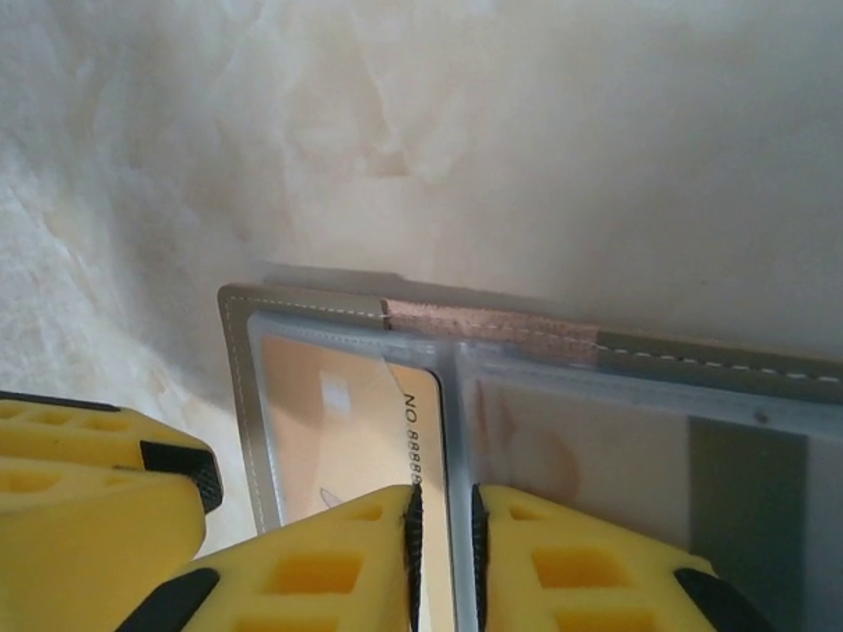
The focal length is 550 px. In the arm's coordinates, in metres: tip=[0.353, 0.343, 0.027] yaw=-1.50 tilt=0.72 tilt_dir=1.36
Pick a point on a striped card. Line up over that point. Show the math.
Striped card: pixel (750, 507)
Where the gripper would land: (463, 499)
Error right in the picture ≈ 0.043 m
Error up in the picture ≈ 0.016 m
Picture right, in the arm's axes = (cos(yaw), sin(yaw)) = (cos(-1.50), sin(-1.50)) = (0.071, -0.997)
Picture up, in the arm's axes = (-sin(yaw), cos(yaw)) = (0.997, 0.071)
Move = error right * picture right + error up * picture up = 0.043 * (0.071, -0.997) + 0.016 * (0.997, 0.071) = (0.019, -0.042) m
Goal = tip + move = (0.353, 0.343) + (0.019, -0.042) = (0.372, 0.301) m
Length of the move = sqrt(0.019^2 + (-0.042)^2) = 0.046 m
Lined up already (within 0.02 m)? 0.046 >= 0.02, so no
